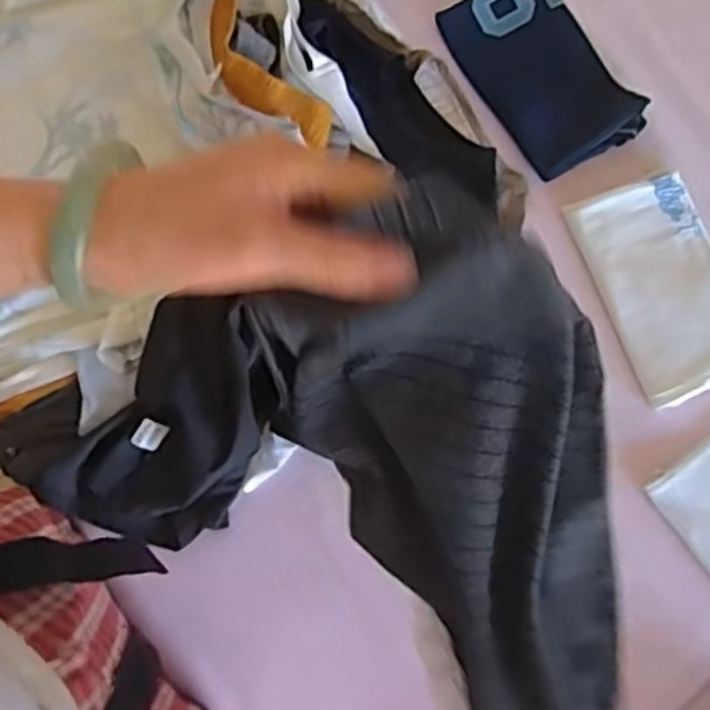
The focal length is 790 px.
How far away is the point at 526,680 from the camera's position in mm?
409

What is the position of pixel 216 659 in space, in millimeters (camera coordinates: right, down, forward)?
(-142, 312, 817)

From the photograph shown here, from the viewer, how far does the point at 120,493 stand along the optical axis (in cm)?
82.1

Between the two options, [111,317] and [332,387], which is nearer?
[332,387]

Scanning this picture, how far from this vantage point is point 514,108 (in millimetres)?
911

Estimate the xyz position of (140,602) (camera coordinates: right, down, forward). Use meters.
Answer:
(-0.223, 0.257, 0.826)

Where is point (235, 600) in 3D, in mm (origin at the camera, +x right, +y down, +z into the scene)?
(-125, 257, 837)

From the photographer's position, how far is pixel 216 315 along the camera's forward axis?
2.532 feet

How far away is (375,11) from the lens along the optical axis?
2.978 feet

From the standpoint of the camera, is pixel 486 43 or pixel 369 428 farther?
pixel 486 43

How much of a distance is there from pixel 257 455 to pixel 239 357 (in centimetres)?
13.0

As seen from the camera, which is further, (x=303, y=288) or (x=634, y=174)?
(x=634, y=174)

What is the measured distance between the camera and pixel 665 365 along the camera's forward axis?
2.832ft

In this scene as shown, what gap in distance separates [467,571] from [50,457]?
582 millimetres

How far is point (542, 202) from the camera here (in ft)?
2.981

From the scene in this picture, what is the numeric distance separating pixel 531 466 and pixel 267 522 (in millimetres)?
513

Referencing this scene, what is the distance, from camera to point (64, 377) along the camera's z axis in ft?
2.748

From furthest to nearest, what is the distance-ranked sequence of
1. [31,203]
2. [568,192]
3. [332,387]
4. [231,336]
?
1. [568,192]
2. [231,336]
3. [332,387]
4. [31,203]

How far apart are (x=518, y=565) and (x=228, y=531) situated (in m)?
0.506

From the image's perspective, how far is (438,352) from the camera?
37.7 cm

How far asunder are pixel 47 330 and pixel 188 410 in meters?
0.193

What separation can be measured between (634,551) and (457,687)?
0.419 meters

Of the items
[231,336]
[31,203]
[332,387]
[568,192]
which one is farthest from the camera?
[568,192]
